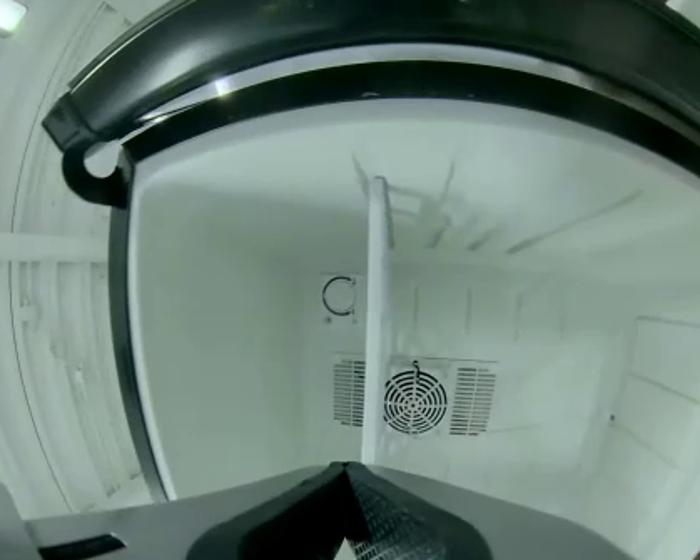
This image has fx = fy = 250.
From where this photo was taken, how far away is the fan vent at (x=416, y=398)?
26.7 cm, roughly.
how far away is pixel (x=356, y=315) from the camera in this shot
Close to 28.5 cm.
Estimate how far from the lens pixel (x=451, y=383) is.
I'd say 26.3 cm.
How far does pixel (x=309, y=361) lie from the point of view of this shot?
About 29.1 cm.
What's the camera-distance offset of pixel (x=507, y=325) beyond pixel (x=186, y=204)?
12.3 cm.
